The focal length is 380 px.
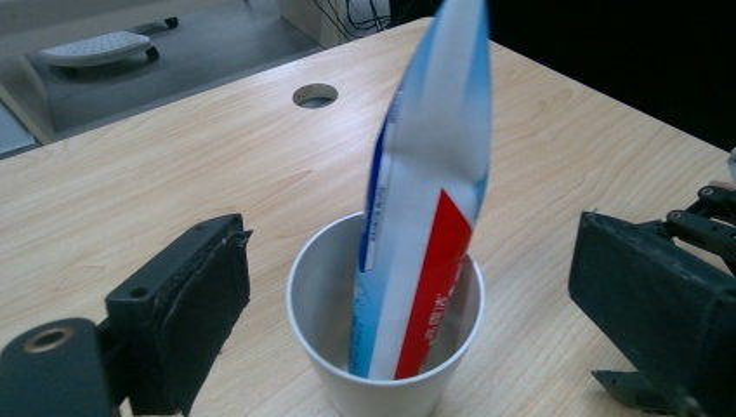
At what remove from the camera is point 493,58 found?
0.457 metres

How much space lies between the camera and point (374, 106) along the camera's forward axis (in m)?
0.398

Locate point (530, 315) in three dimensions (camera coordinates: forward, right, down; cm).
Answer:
(23.9, 10.3, 6.8)

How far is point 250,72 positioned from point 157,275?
1.766 m

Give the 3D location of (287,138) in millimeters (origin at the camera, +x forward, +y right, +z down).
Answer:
(365, -79, -68)

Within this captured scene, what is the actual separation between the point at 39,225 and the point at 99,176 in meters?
0.060

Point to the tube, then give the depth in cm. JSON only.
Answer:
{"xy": [426, 216], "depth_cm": 13.4}

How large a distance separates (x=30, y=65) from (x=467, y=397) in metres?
2.099

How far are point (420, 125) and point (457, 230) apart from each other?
4.1 centimetres

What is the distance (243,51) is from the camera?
177.8 cm

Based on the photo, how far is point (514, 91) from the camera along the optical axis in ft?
1.338

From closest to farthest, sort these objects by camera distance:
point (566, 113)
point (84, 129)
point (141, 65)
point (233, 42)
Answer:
point (566, 113) → point (84, 129) → point (141, 65) → point (233, 42)

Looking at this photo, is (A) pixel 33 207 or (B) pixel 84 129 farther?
(B) pixel 84 129

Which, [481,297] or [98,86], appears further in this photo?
[98,86]

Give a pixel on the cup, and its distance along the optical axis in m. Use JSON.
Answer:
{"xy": [330, 294], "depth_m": 0.184}

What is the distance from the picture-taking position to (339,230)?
0.548 feet

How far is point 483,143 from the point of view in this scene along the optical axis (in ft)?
0.400

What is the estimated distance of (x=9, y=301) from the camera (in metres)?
0.255

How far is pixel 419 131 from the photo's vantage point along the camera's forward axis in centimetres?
11.9
